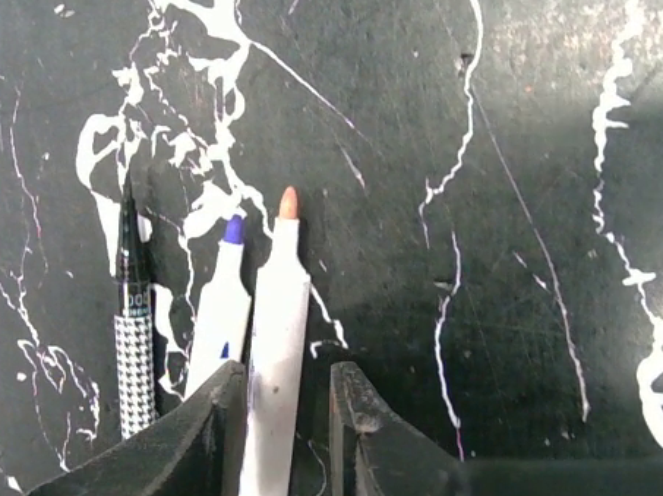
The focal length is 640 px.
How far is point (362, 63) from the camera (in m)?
0.14
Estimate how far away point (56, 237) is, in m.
0.18
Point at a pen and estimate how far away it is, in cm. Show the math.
Location: (224, 302)
Edge pixels: (199, 304), (248, 312)
Apparent size = √((248 - 199)² + (312 - 304)²) = 50 px
True size ≈ 1.3 cm
Depth = focal length × true size / apparent size = 640 × 1.3 / 50 = 16.6 cm
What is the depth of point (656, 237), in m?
0.12
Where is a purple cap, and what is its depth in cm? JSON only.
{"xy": [233, 236], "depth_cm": 14.9}
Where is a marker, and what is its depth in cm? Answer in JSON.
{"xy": [277, 350], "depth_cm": 15.4}
